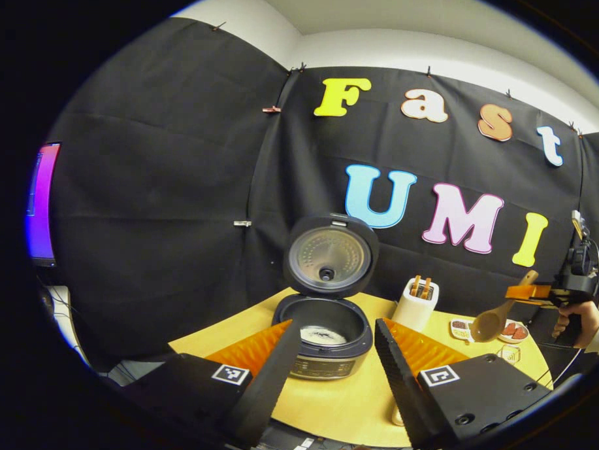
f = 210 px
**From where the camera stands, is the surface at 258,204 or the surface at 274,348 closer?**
the surface at 274,348

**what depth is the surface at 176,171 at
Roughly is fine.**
~744 millimeters

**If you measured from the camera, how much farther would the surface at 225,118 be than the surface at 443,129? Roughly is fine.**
~148 millimeters

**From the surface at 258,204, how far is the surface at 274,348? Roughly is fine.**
~1100 millimeters

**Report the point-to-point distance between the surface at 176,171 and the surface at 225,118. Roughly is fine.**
~378 millimeters

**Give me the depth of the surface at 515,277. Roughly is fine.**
~563 millimeters

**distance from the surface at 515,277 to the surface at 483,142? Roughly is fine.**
~780 millimeters

